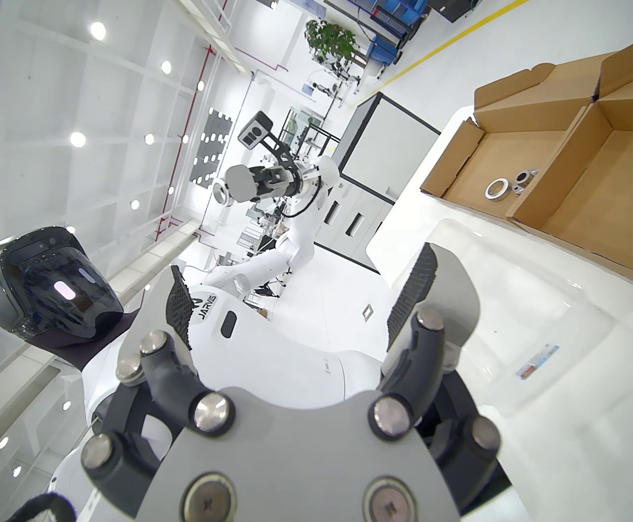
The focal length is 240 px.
**Depth estimate for the cardboard box at (x=469, y=153), please. [meters]**
0.62 metres

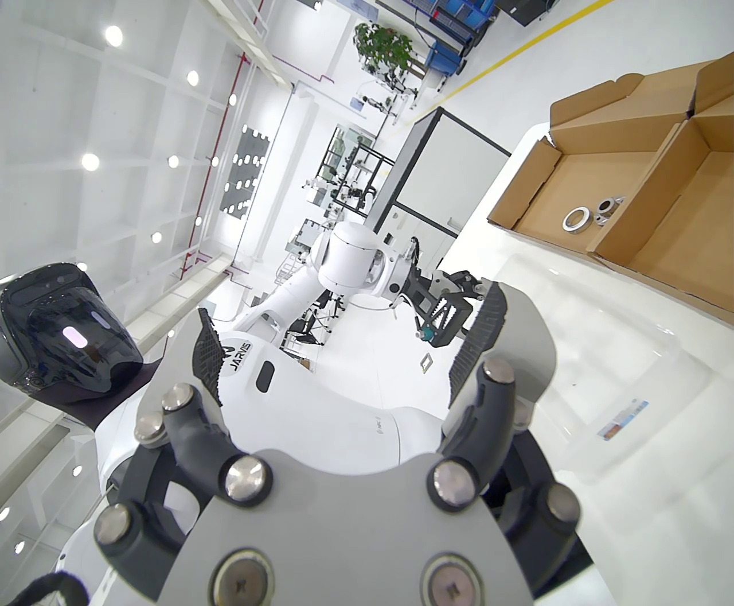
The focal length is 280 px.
**Depth estimate for the spot at pixel (x=623, y=40), please. [meters]**
1.35 metres

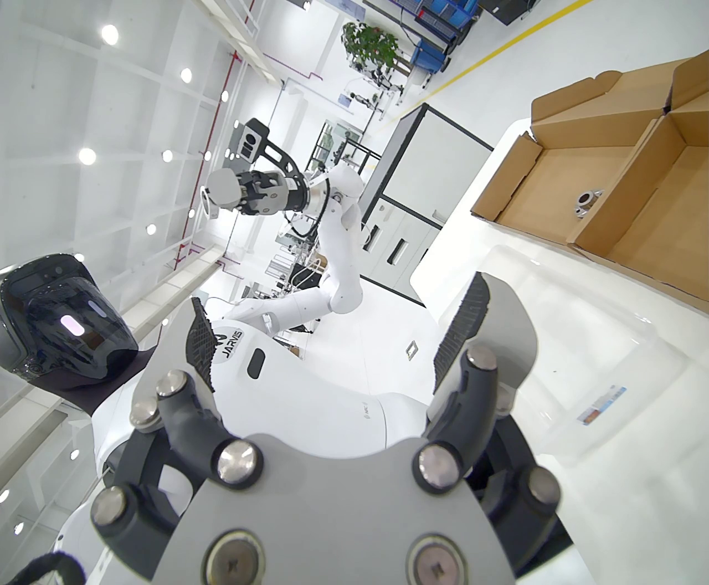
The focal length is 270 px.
**Depth estimate for the spot at pixel (x=343, y=68), please. [meters]**
5.02 metres

